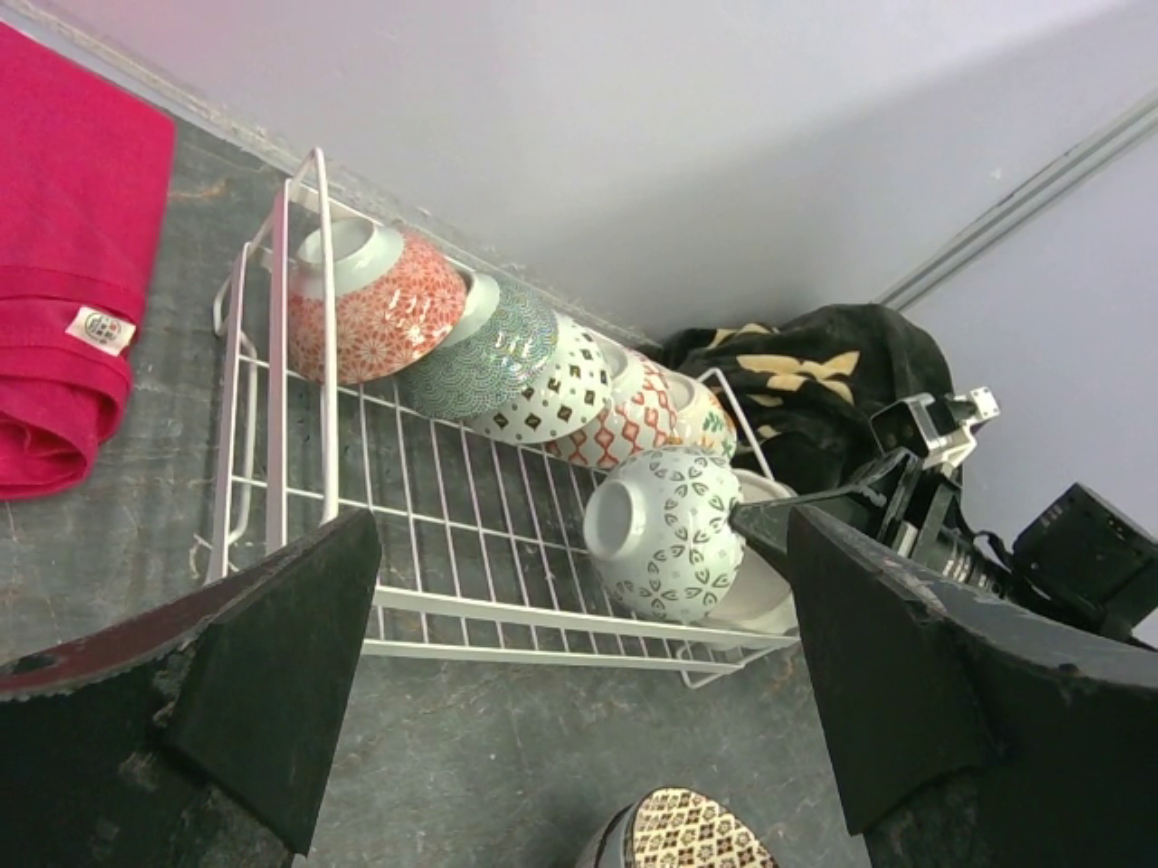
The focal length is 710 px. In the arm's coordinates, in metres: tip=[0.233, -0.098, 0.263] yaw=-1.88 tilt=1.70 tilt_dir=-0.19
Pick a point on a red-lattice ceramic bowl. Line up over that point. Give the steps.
Red-lattice ceramic bowl: pixel (400, 293)
Going straight down, the gripper lands at: (138, 861)
Gap right in the picture ≈ -0.021 m (as if seen from straight overhead; perspective puts the point's pixel right of the landing spot)
Gap up in the picture ≈ 0.243 m
Picture right, in the arm's axes = (cos(yaw), sin(yaw)) = (cos(-1.88), sin(-1.88)) = (-0.304, -0.953)
Picture up, in the arm's axes = (-sin(yaw), cos(yaw)) = (0.953, -0.304)
Move = gap right · picture right + gap up · picture up = -0.021 · (-0.304, -0.953) + 0.243 · (0.953, -0.304) = (0.238, -0.054) m
Goal = tip + move = (0.233, -0.098) + (0.238, -0.054) = (0.471, -0.152) m
Length of the move = √(0.238² + (-0.054)²) = 0.244 m
Lined up already (within 0.02 m)? 0.244 ≥ 0.02, so no
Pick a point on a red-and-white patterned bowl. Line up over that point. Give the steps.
Red-and-white patterned bowl: pixel (637, 424)
Going straight down, the gripper lands at: (138, 861)
Gap right in the picture ≈ 0.180 m
Gap up in the picture ≈ 0.307 m
Picture right, in the arm's axes = (cos(yaw), sin(yaw)) = (cos(-1.88), sin(-1.88)) = (-0.304, -0.953)
Picture up, in the arm's axes = (-sin(yaw), cos(yaw)) = (0.953, -0.304)
Move = gap right · picture right + gap up · picture up = 0.180 · (-0.304, -0.953) + 0.307 · (0.953, -0.304) = (0.238, -0.265) m
Goal = tip + move = (0.233, -0.098) + (0.238, -0.265) = (0.471, -0.363) m
Length of the move = √(0.238² + (-0.265)²) = 0.356 m
Lined up already (within 0.02 m)? 0.356 ≥ 0.02, so no
